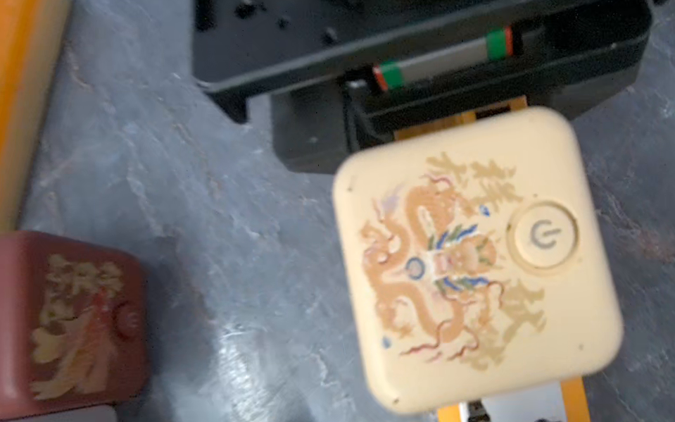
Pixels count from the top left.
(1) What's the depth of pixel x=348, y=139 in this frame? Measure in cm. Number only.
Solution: 12.4
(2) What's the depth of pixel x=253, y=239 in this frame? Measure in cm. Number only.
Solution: 21.2
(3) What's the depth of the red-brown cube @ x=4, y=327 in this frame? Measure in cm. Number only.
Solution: 16.9
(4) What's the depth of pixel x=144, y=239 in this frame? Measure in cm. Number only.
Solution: 22.8
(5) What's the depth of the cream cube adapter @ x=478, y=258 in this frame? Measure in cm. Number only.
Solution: 9.2
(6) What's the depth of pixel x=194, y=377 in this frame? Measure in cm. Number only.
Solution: 20.6
